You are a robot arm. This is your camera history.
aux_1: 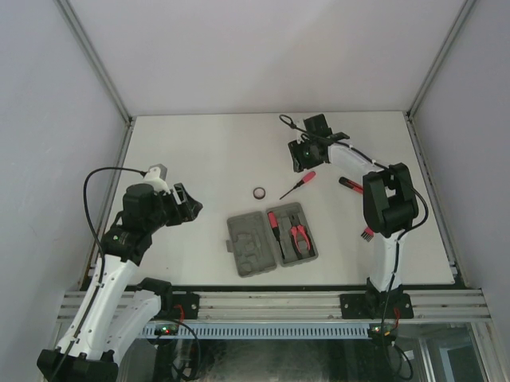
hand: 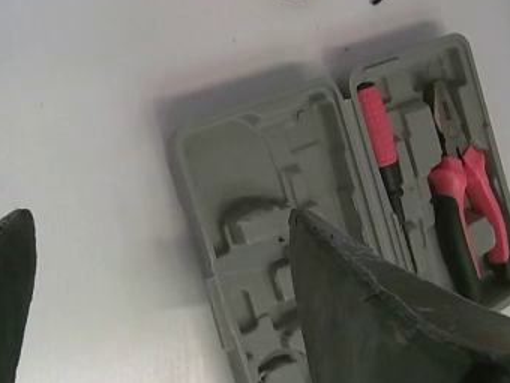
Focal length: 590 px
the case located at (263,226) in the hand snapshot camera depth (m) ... 0.348
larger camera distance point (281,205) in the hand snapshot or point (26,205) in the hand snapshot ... point (281,205) in the hand snapshot
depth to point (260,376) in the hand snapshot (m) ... 0.359
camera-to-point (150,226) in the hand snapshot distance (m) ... 0.331
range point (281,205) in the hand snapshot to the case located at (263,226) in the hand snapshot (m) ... 0.027
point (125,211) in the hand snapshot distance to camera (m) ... 0.322
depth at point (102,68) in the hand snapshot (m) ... 0.315
